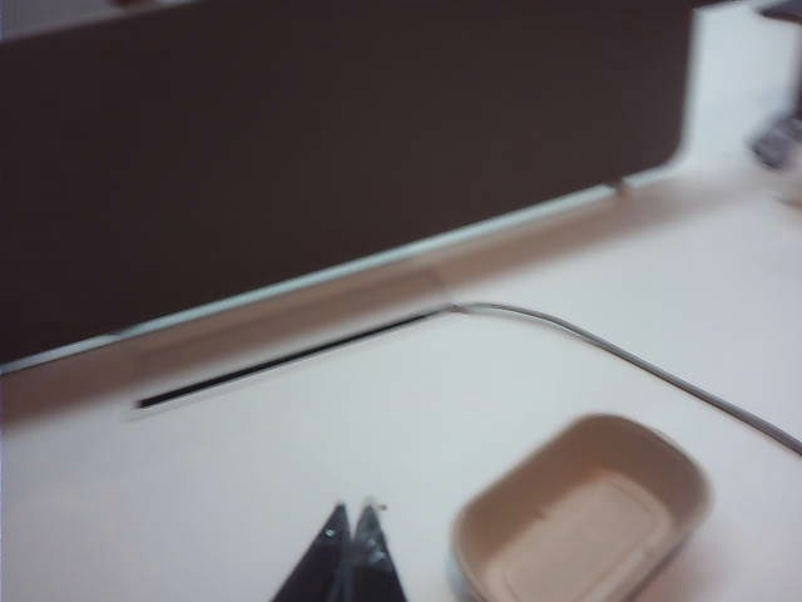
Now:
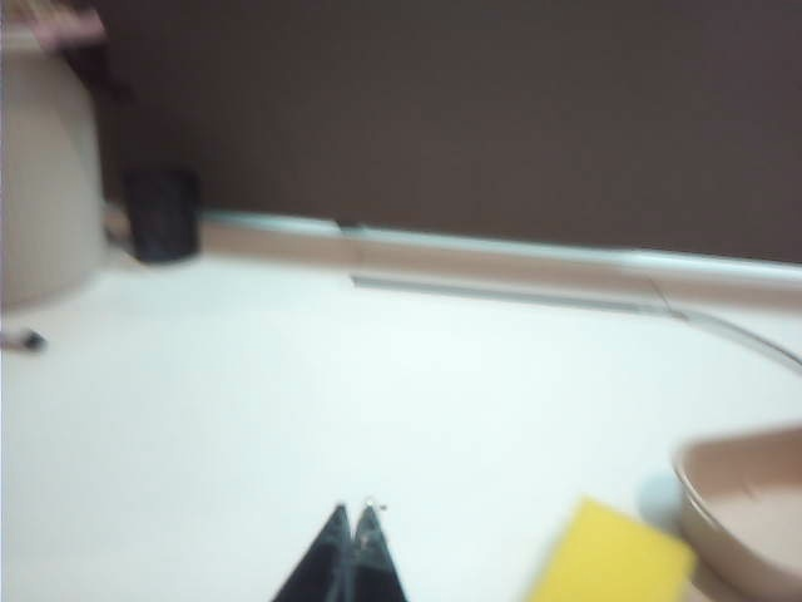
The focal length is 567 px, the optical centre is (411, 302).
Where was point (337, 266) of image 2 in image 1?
[117, 388]
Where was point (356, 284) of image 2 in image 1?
[141, 407]
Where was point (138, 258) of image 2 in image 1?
out of view
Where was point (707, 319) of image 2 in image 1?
[490, 298]
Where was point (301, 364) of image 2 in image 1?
[94, 547]
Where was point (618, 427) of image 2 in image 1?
[417, 477]
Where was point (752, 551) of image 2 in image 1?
out of view
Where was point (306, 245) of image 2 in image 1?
[82, 370]
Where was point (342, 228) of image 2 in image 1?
[117, 333]
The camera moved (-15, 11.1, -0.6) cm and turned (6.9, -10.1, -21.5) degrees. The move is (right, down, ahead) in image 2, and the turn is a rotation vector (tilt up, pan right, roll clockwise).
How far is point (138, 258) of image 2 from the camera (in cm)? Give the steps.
Match in image 1: out of view, so can't triangulate
Depth by eye ≈ 64.9 cm
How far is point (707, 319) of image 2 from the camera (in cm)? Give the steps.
Match in image 1: (490, 298)
Lens distortion: small
With the camera's turn undone = (490, 298) rotated by (-6.9, 10.1, 21.5) degrees = (577, 416)
Shift in x = 577 - 707 = -130 px
Pixels from centre = 577 - 411 = 166 px
Depth = (focal length * move right - pixels from centre * move ahead) / shift = (567 * (-15) - 166 * (-0.6)) / (-130) = (-8505 - (-99.6)) / (-130) = -8405.4 / (-130) = 64.7 cm
